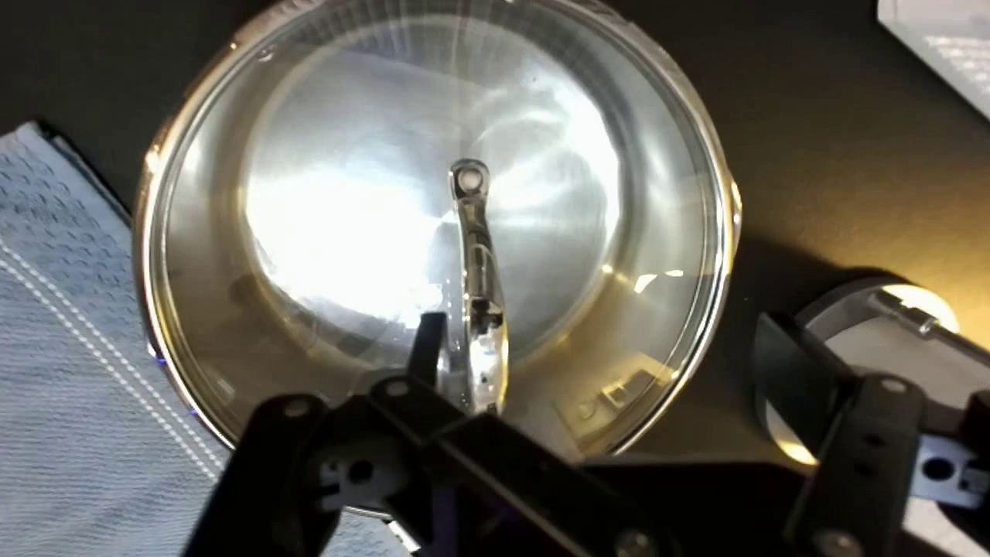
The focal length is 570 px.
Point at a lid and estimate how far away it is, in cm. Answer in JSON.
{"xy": [362, 91], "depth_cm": 30.7}
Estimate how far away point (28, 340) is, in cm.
32.3
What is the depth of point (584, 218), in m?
0.361
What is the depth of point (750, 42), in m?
0.342
